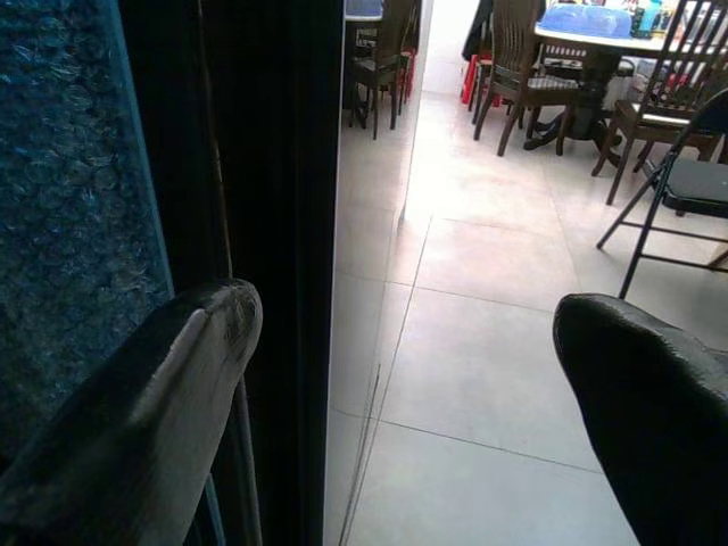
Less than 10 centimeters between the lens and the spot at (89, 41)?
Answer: nope
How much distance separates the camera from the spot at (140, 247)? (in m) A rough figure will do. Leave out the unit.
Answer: 0.22
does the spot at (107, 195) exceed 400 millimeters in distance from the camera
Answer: nope
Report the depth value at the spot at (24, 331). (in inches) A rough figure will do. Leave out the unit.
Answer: 9
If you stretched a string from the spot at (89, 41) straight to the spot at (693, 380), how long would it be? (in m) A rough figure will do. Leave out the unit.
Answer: 0.21
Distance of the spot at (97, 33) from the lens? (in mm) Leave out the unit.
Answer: 169
